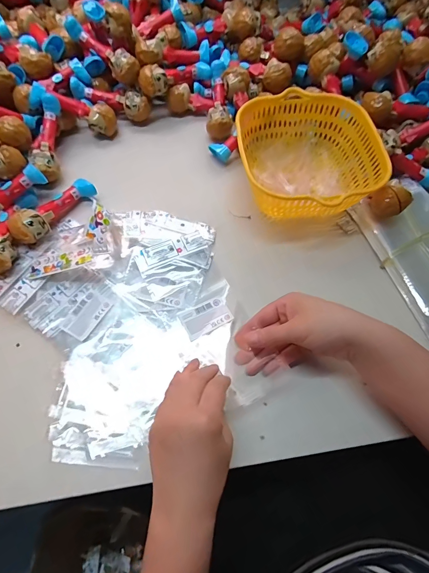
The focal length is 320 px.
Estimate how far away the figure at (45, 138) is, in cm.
47.7
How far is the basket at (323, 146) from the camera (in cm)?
46.4
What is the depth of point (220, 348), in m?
0.384
